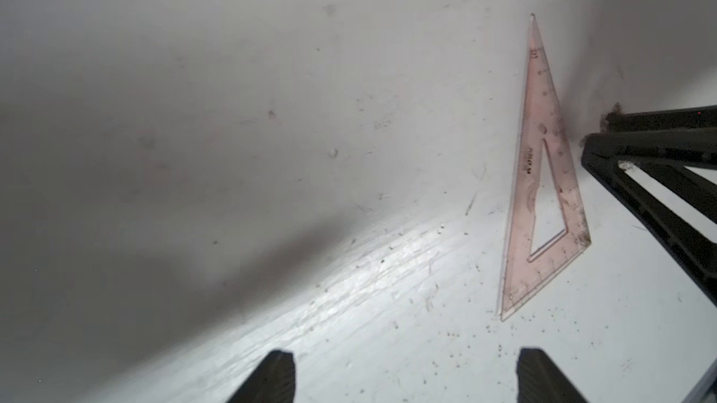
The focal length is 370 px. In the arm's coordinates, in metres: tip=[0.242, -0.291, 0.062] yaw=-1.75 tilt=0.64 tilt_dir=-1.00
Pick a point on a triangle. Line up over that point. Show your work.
Triangle: at (541, 121)
Spot straight below the gripper: (345, 293)
Error right in the image ≈ 0.100 m
Error up in the image ≈ 0.063 m
Image right, in the arm's axes = (cos(yaw), sin(yaw)) = (cos(-1.75), sin(-1.75)) = (-0.178, -0.984)
Image up, in the arm's axes = (-sin(yaw), cos(yaw)) = (0.984, -0.178)
Move = error right × image right + error up × image up = 0.100 × (-0.178, -0.984) + 0.063 × (0.984, -0.178) = (0.044, -0.110) m
New position = tip + move = (0.242, -0.291) + (0.044, -0.110) = (0.286, -0.401) m
Length of the move = √(0.044² + (-0.110)²) = 0.118 m
Already lined up (within 0.02 m)? 0.118 ≥ 0.02, so no
